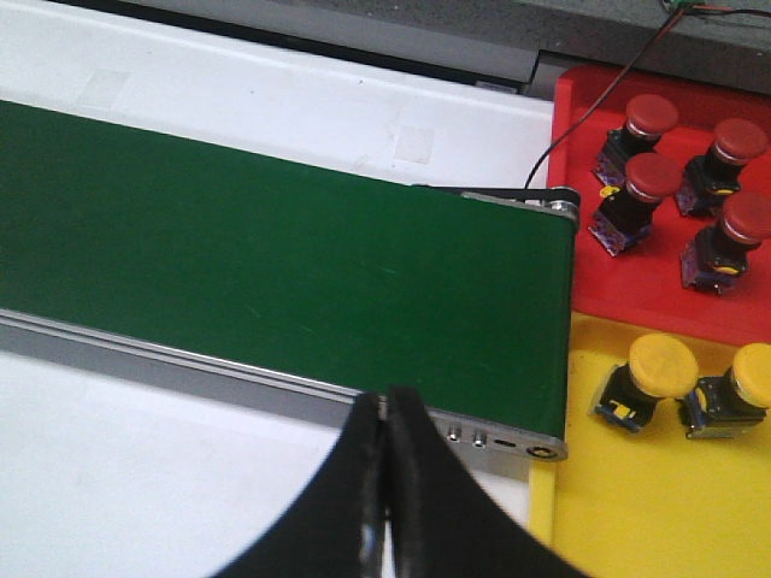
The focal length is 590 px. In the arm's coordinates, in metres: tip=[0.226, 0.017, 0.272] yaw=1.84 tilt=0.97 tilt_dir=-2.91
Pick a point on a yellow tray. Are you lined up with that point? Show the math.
Yellow tray: at (675, 493)
Where the gripper would land if it went straight down: below the picture
Gap right in the picture ≈ 0.187 m
Gap up in the picture ≈ 0.058 m
Picture right, in the arm's axes = (cos(yaw), sin(yaw)) = (cos(1.84), sin(1.84)) = (-0.266, 0.964)
Picture up, in the arm's axes = (-sin(yaw), cos(yaw)) = (-0.964, -0.266)
Move = gap right × picture right + gap up × picture up = 0.187 × (-0.266, 0.964) + 0.058 × (-0.964, -0.266) = (-0.106, 0.165) m
Goal = tip + move = (0.226, 0.017) + (-0.106, 0.165) = (0.120, 0.182) m
Distance to move = √((-0.106)² + 0.165²) = 0.196 m
Lined up (within 0.02 m)? 0.196 ≥ 0.02, so no
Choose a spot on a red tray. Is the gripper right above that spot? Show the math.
Red tray: at (657, 259)
Where the gripper would land if it went straight down: below the picture
Gap right in the picture ≈ 0.219 m
Gap up in the picture ≈ 0.231 m
Picture right, in the arm's axes = (cos(yaw), sin(yaw)) = (cos(1.84), sin(1.84)) = (-0.266, 0.964)
Picture up, in the arm's axes = (-sin(yaw), cos(yaw)) = (-0.964, -0.266)
Move = gap right × picture right + gap up × picture up = 0.219 × (-0.266, 0.964) + 0.231 × (-0.964, -0.266) = (-0.281, 0.150) m
Goal = tip + move = (0.226, 0.017) + (-0.281, 0.150) = (-0.055, 0.167) m
Distance to move = √((-0.281)² + 0.150²) = 0.319 m
Lined up (within 0.02 m)? 0.319 ≥ 0.02, so no
